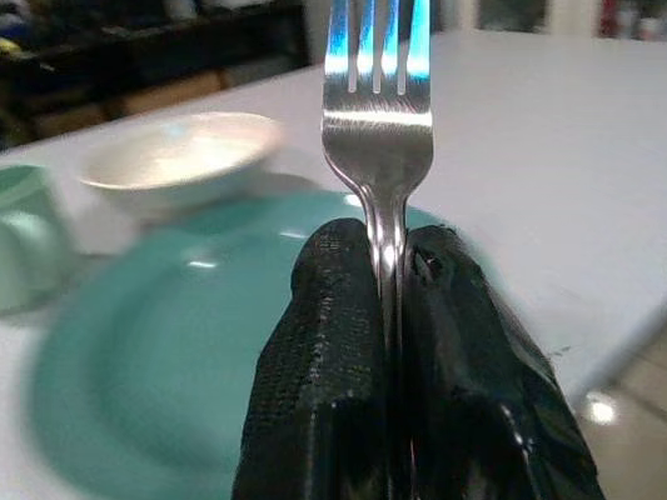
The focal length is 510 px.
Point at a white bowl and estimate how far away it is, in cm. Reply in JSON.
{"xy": [169, 166], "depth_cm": 44.5}
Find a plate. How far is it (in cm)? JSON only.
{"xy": [144, 370], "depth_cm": 26.0}
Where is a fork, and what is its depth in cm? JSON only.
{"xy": [378, 116], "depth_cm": 11.5}
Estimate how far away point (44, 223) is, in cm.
33.0
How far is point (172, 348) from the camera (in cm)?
27.4
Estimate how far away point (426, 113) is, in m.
0.115
